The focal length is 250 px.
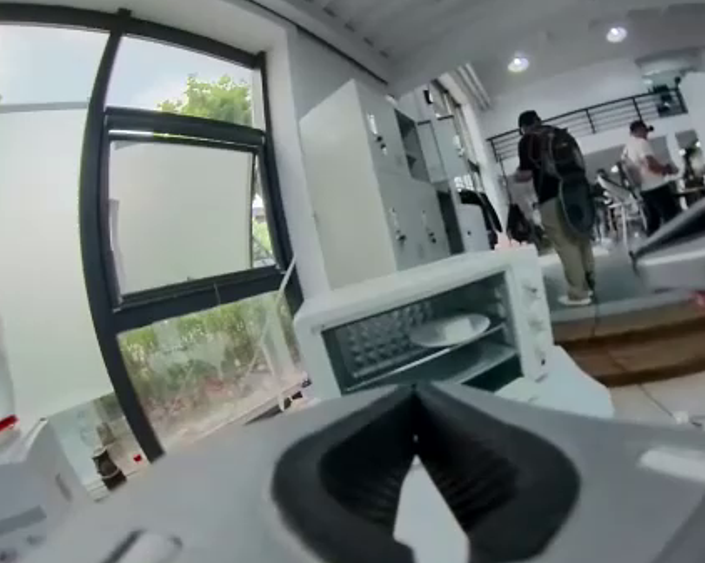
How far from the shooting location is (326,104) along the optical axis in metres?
1.05

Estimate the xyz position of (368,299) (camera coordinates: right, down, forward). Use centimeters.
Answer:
(2.0, 2.4, 33.0)

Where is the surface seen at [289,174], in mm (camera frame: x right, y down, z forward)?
(-352, -568, 1303)

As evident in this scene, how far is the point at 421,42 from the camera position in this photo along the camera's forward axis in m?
1.62

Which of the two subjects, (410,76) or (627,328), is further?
(410,76)

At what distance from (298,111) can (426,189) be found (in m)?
0.83

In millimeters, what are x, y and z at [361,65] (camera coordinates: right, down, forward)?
(-4, -1811, 1723)

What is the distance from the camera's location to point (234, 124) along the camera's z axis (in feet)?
4.05

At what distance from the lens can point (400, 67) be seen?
186.7 cm

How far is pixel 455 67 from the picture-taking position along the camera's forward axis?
165.0cm

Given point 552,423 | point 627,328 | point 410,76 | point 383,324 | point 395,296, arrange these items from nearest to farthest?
point 552,423, point 395,296, point 383,324, point 627,328, point 410,76

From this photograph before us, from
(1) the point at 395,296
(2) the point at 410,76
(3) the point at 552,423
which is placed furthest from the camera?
(2) the point at 410,76

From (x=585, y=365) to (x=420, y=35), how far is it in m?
2.78

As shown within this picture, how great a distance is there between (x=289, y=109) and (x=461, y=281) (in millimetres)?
1386

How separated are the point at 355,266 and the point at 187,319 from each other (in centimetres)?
79.2

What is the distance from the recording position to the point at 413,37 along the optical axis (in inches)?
61.47

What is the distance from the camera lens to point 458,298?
540mm

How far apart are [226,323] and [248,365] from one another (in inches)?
9.73

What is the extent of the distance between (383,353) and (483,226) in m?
1.74

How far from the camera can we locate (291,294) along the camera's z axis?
1.43 meters

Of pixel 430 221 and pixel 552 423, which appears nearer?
pixel 552 423

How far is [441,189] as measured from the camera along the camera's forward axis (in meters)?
1.39

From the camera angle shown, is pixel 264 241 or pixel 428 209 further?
pixel 264 241
